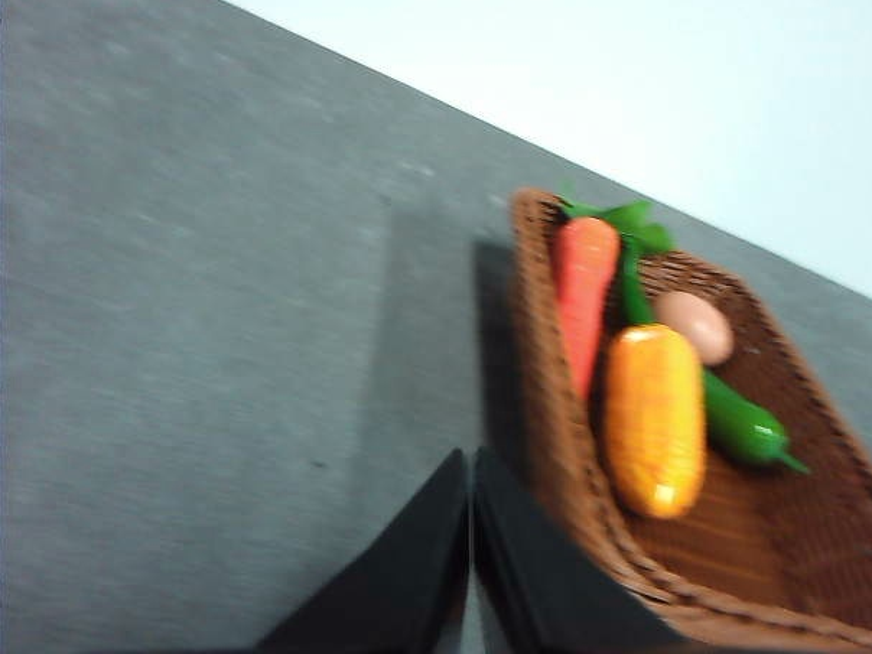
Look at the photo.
Want the basket at column 783, row 560 farther from the image centre? Push it from which side, left or right?
Answer: Left.
Would turning the camera left reduce the error in centring the green chili pepper at column 751, row 436?
Answer: No.
If the camera were centred on the green chili pepper at column 751, row 436 and should pan to centre the orange carrot at column 586, row 246, which pan direction would be an error, right or left?
Answer: Right.
If someone viewed this photo upside down, would the green chili pepper at column 751, row 436 look lower than the orange carrot at column 586, row 246 to them?
Answer: No.
